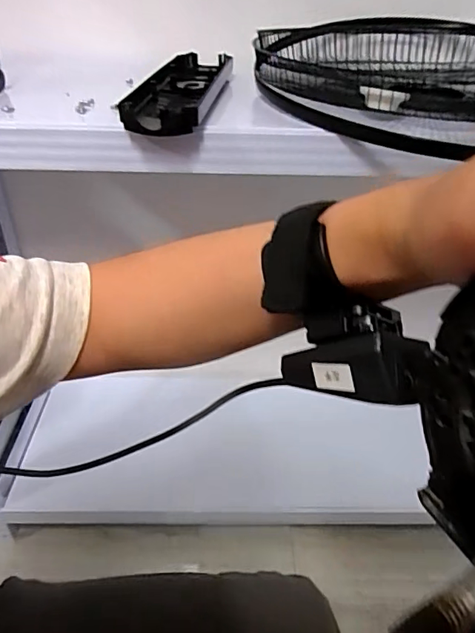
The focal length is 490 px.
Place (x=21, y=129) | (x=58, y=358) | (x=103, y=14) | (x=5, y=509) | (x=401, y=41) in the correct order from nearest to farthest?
(x=58, y=358) < (x=21, y=129) < (x=401, y=41) < (x=5, y=509) < (x=103, y=14)

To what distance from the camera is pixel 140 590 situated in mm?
490

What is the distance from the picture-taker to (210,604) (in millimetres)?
485

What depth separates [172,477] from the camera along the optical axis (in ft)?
3.407

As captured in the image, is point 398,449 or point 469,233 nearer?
point 469,233

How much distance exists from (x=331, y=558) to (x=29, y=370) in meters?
0.966

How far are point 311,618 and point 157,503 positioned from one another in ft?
1.968

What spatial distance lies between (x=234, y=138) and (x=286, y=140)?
6.2cm

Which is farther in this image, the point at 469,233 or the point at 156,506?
the point at 156,506

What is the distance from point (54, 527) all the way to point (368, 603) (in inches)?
27.78

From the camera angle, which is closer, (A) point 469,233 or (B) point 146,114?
(A) point 469,233

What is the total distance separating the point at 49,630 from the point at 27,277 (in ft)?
1.171

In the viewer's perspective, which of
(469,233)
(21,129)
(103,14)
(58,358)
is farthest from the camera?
(103,14)

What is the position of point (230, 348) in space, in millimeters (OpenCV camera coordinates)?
(-4, 19, 284)

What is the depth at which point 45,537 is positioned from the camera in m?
1.105

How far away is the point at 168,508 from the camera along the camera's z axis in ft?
3.373

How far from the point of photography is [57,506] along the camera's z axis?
1019 millimetres

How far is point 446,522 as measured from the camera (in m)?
0.173

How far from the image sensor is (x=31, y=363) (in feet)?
0.920

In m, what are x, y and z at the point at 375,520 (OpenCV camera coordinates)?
(0.298, 0.442, 1.050)

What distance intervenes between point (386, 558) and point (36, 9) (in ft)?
4.933

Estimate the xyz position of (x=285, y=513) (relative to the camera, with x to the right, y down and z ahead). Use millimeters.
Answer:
(104, 424, 1045)

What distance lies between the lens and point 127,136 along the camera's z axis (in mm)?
557
